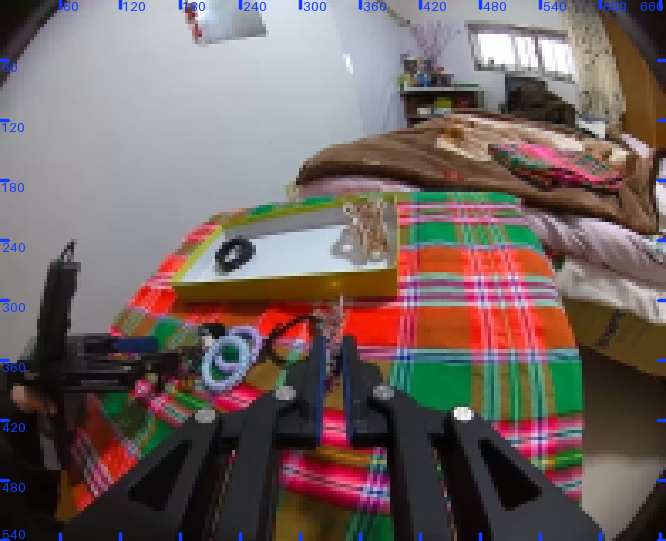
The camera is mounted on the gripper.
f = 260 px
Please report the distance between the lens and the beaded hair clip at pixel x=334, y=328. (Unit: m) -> about 0.139m
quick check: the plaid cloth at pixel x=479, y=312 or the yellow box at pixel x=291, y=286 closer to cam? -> the plaid cloth
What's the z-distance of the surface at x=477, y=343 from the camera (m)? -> about 0.162m
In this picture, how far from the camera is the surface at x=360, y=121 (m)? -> about 1.533m
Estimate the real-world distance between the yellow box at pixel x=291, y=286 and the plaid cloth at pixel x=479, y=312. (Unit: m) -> about 0.168m
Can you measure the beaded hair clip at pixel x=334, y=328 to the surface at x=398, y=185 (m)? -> about 0.420m
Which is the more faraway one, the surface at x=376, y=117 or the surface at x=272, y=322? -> the surface at x=376, y=117
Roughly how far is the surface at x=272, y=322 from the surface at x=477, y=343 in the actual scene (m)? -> about 0.179m
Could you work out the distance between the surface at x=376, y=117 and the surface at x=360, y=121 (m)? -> about 0.234m
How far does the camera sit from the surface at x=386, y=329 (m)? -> about 0.197m
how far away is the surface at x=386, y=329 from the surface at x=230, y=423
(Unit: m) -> about 0.151m
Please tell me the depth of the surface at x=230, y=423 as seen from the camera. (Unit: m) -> about 0.066m
